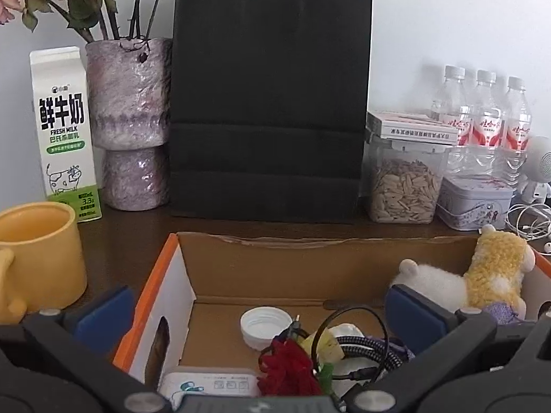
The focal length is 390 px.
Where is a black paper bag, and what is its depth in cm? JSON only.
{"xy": [271, 98], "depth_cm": 48.5}
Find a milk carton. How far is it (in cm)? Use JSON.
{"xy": [66, 135], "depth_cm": 45.1}
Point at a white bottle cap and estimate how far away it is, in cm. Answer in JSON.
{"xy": [263, 327], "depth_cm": 29.5}
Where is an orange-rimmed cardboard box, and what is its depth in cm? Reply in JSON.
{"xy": [158, 277], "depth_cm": 25.8}
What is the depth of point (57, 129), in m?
0.44
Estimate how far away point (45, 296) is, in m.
0.30
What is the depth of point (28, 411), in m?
0.05
